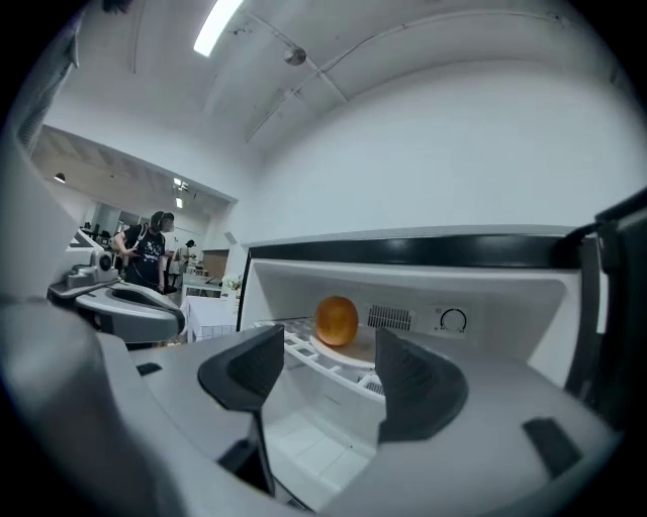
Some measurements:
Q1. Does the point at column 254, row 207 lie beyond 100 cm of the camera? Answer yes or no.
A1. yes

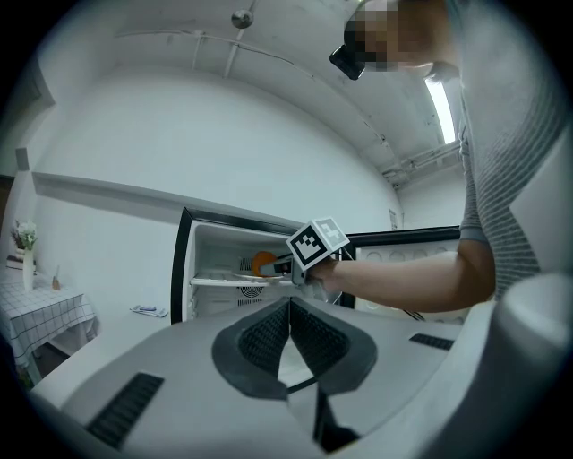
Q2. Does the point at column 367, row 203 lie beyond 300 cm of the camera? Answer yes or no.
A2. no

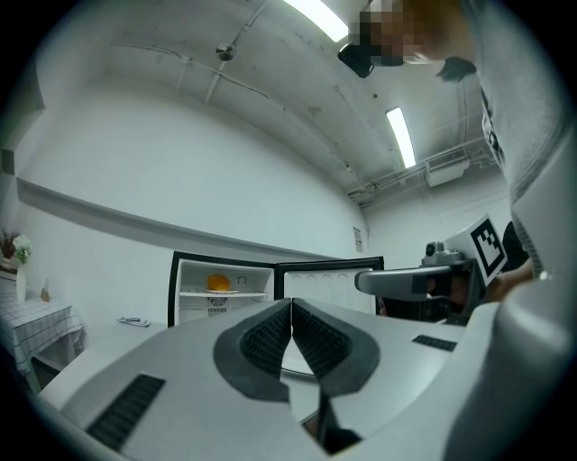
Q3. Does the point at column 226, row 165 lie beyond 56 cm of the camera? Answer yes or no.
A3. yes

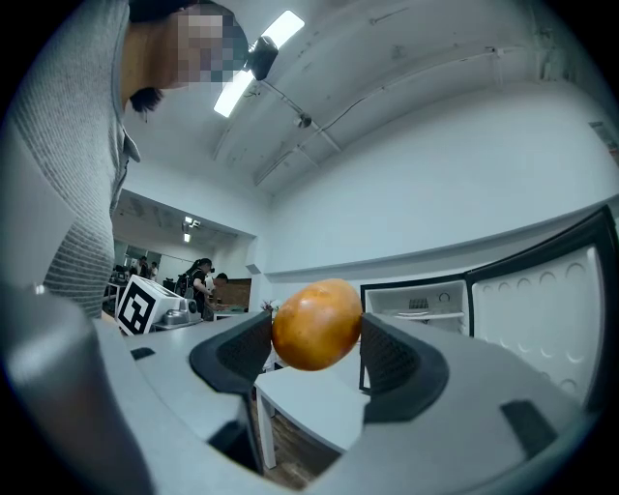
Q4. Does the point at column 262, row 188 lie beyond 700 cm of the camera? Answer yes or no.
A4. no

